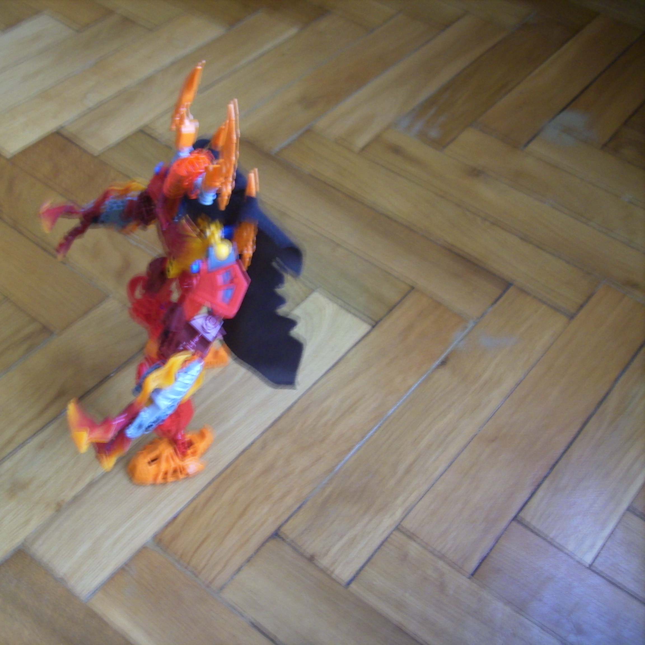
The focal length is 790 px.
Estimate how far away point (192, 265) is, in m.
0.381
